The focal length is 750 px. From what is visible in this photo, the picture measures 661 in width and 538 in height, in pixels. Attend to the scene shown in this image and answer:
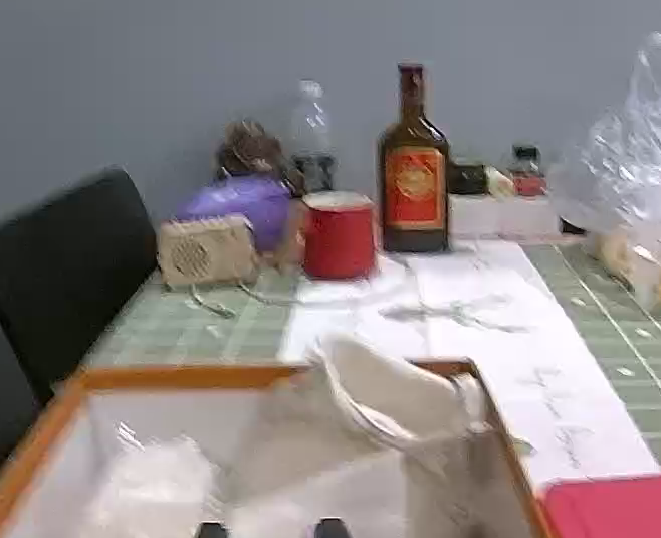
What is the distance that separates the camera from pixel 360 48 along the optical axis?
1.09 metres

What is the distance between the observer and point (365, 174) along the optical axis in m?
1.15

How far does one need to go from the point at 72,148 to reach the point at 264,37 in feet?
1.15

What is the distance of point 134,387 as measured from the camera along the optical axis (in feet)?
1.28

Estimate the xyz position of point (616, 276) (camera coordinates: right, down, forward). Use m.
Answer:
(0.349, 0.002, 0.872)

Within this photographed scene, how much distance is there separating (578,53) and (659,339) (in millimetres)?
555

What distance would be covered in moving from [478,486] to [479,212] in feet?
2.52

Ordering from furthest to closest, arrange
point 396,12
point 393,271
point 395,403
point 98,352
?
point 396,12 > point 393,271 > point 98,352 > point 395,403

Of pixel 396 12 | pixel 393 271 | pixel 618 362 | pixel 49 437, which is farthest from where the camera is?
pixel 396 12

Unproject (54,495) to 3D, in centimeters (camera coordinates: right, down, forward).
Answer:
(-12.9, 10.4, 32.4)

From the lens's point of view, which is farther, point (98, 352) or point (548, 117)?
point (548, 117)

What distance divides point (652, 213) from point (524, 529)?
0.59 meters

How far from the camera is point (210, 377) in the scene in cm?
39.0

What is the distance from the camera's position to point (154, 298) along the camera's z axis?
2.830ft

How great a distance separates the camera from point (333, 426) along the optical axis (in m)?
0.37

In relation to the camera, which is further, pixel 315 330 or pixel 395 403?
pixel 315 330

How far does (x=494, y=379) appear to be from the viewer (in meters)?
0.63

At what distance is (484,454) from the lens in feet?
1.08

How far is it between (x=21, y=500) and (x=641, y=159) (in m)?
0.83

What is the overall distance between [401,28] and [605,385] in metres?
0.67

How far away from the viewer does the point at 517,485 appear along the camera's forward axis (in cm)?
27.8

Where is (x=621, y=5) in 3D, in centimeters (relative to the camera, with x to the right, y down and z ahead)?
(45.2, -41.6, 105.7)

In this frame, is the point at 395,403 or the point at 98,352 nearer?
the point at 395,403
